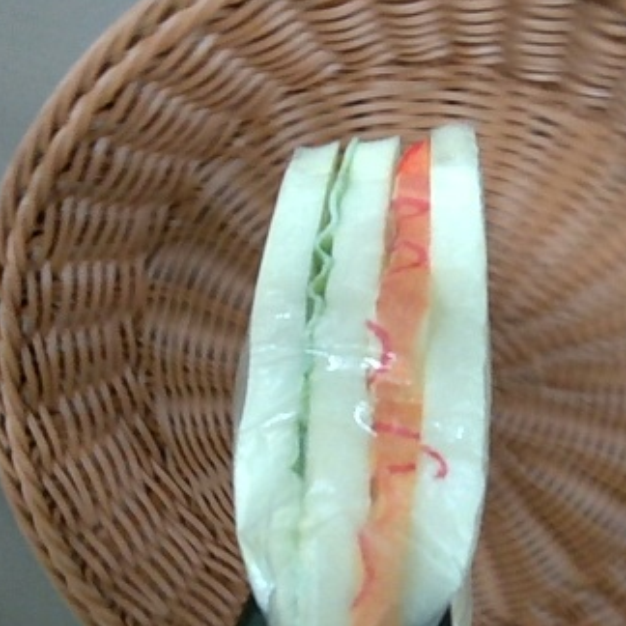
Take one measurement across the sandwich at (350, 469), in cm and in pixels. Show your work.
Real size ≈ 4.6 cm
Opposite edges: (234, 469), (487, 469)
Size in the image = 487 − 234 = 253 px
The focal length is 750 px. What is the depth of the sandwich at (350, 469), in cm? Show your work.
Depth = focal length × real size ÷ size in the image = 750 × 4.6 ÷ 253 = 13.6 cm
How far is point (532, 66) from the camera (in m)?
0.237
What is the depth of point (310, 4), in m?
0.216
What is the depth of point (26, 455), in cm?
25.2
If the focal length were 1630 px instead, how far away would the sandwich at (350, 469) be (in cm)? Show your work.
Depth = focal length × real size ÷ size in the image = 1630 × 4.6 ÷ 253 = 29.6 cm
